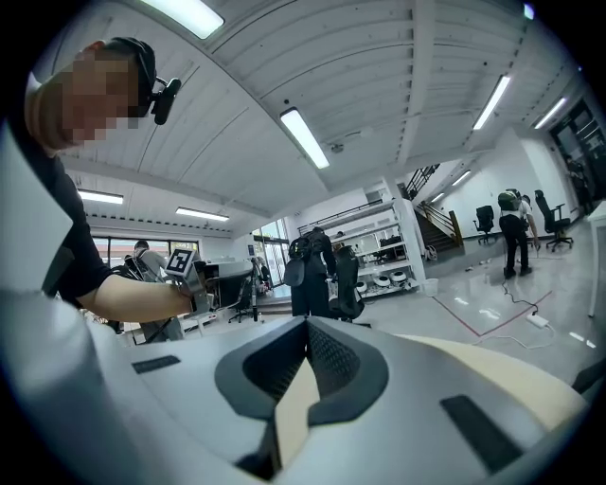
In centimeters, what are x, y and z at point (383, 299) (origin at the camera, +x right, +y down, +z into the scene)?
(154.5, 106.5, 254.7)

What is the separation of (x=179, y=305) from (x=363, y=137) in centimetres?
294.1

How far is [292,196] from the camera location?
11.824ft

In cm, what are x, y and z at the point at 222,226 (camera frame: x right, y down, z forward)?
(-275.8, -63.3, 429.9)

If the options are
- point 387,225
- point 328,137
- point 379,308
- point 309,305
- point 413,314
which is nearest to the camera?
point 309,305

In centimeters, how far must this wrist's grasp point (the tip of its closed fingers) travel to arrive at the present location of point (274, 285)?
589.9

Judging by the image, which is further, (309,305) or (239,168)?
(239,168)

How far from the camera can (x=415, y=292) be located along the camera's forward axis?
2351 millimetres

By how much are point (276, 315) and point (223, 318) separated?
1.674m

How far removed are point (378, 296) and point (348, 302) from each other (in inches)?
69.39

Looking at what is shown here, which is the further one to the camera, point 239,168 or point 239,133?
point 239,168

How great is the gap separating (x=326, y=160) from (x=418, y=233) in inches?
164.14

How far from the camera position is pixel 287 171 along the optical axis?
8.529 ft

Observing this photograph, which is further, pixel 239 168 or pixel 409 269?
pixel 409 269

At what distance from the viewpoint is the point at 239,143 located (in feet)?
5.442

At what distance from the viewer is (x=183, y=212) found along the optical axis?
2.175 m

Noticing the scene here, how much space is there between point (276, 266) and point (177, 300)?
578.7 cm

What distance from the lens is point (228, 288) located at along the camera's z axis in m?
0.301

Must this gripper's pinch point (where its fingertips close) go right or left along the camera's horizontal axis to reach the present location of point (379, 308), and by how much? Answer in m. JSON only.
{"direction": "right", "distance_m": 1.291}

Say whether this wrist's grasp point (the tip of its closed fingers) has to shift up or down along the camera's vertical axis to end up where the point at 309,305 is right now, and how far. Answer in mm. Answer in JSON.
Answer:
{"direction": "down", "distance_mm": 573}

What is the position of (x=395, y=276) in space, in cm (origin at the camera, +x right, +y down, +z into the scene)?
(179.5, 60.3, 258.5)

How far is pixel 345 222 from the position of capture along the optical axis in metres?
3.247

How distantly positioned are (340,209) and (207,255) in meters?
5.957

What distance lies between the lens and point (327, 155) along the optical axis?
2.377m

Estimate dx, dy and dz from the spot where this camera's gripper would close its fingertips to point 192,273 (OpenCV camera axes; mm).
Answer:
(-223, 2, 138)

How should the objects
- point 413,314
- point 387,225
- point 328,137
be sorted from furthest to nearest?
1. point 387,225
2. point 328,137
3. point 413,314

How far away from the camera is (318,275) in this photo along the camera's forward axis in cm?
145.3
